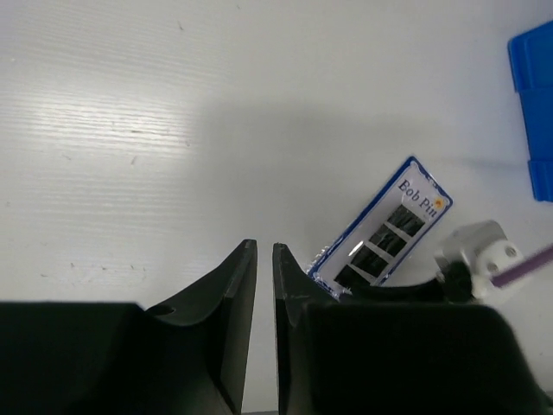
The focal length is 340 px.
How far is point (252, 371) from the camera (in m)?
0.369
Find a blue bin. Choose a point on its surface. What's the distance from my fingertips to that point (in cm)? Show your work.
Where the fingertips would meet: at (262, 248), depth ~ 14.9 cm
Blue bin: at (530, 49), depth ~ 32.6 cm
Forward = object depth - fingertip depth = 32.6 - 14.9 = 17.7 cm
Right of the fingertips ~ 25.3 cm
Down from the fingertips ~ -17.3 cm
Total distance = sqrt(forward**2 + right**2 + down**2) = sqrt(17.7**2 + 25.3**2 + (-17.3)**2) = 35.4 cm
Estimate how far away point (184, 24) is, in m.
0.283
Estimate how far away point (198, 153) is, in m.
0.308
